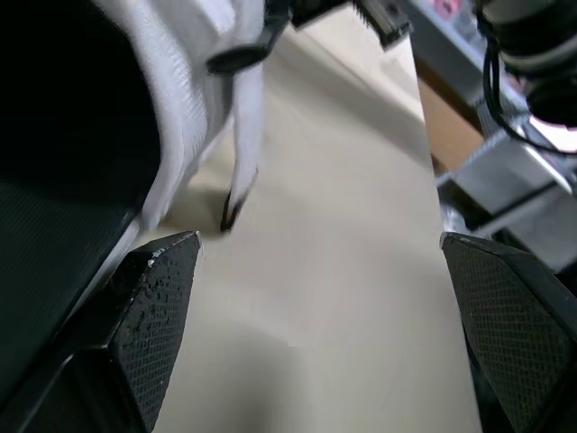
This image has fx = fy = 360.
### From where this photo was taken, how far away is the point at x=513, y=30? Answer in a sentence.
The distance between the camera and the point at x=513, y=30 comes out to 220 mm.

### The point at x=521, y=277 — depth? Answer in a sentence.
The point at x=521, y=277 appears at a camera distance of 67 mm.

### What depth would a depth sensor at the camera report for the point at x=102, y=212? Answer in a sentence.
The point at x=102, y=212 appears at a camera distance of 68 mm.

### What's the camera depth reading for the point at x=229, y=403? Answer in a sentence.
The distance between the lens and the point at x=229, y=403 is 77 mm.

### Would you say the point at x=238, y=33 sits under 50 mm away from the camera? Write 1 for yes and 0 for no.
0

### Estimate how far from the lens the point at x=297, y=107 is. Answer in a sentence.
The point at x=297, y=107 appears at a camera distance of 175 mm.

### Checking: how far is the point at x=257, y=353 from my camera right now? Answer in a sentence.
The point at x=257, y=353 sits 90 mm from the camera.

